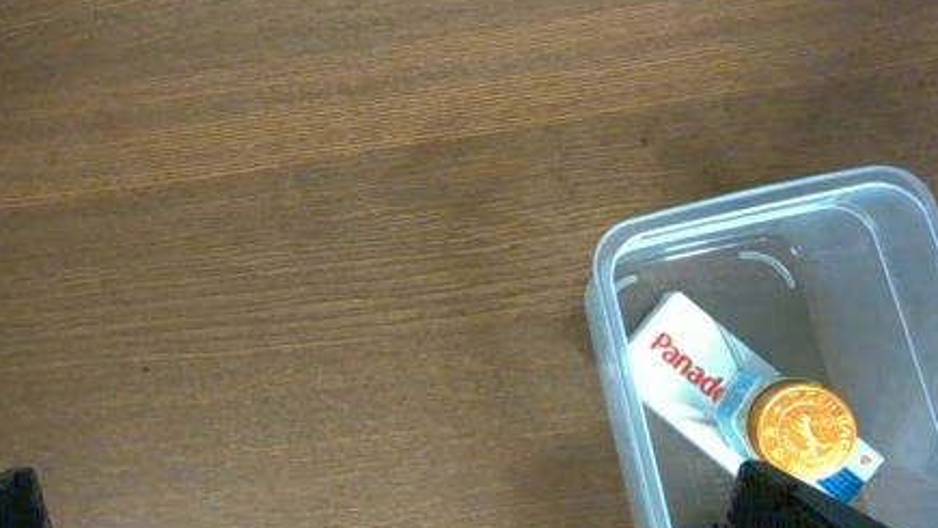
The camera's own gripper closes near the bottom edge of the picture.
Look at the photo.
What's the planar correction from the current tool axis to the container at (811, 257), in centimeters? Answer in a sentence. To line the gripper up with the container at (811, 257) in its own frame, it should move 21.9 centimetres to the right and 8.8 centimetres down.
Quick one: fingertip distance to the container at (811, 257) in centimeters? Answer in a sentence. From the end effector fingertips to the container it is 34.8 centimetres.
